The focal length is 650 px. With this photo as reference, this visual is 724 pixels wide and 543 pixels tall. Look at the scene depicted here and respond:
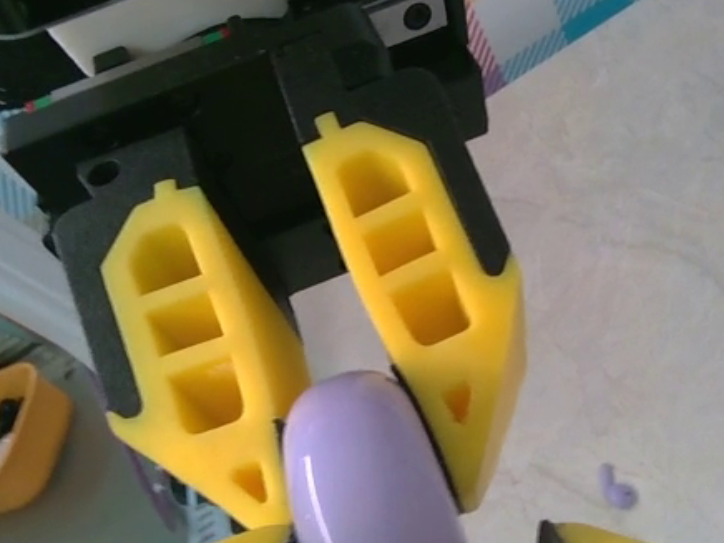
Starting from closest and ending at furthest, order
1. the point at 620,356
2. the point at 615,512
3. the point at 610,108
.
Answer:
the point at 615,512 → the point at 620,356 → the point at 610,108

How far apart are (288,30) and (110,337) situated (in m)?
0.06

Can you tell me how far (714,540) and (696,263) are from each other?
20.9 centimetres

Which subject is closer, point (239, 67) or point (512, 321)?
point (512, 321)

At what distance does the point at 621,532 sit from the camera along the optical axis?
39.2 cm

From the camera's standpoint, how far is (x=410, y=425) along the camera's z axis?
0.272 ft

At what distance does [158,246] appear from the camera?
0.11m

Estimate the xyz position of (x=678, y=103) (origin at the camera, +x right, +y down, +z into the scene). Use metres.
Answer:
(0.292, -0.155, 0.589)

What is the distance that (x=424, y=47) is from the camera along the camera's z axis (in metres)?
0.14

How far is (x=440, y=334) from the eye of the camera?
0.11m

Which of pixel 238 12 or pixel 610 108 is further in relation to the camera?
pixel 610 108

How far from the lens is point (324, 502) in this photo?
0.08 metres

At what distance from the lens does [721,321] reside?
0.44 meters

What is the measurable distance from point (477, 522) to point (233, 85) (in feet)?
1.32

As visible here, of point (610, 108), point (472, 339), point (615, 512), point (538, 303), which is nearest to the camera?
point (472, 339)

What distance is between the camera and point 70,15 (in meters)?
0.10

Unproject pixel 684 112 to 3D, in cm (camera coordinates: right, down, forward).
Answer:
(29.2, -14.5, 57.7)

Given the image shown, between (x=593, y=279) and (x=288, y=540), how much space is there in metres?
0.48

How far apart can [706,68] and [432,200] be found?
23.96 inches

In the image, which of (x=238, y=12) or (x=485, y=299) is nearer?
(x=485, y=299)

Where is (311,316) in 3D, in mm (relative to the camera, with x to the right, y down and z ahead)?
(-51, 46, 672)

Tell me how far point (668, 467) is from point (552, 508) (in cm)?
8.1

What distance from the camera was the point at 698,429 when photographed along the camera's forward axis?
406 mm
